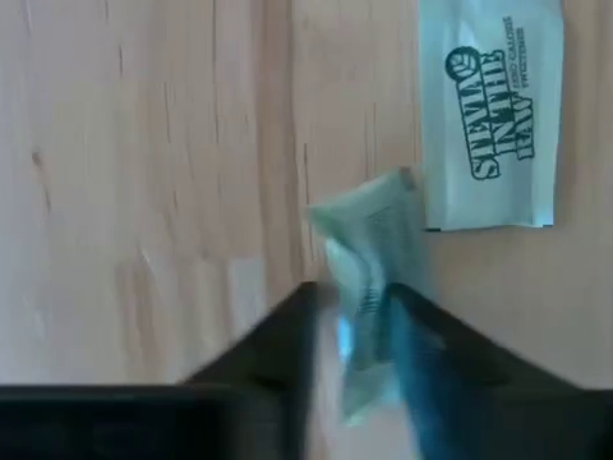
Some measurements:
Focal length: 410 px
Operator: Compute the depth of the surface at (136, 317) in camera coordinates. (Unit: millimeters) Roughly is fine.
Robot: 100
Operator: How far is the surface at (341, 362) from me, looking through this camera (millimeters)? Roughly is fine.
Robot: 97
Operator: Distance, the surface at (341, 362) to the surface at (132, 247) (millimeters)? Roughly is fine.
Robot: 56
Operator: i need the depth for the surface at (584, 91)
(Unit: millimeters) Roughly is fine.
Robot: 96
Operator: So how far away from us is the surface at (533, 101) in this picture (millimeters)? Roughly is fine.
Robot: 93
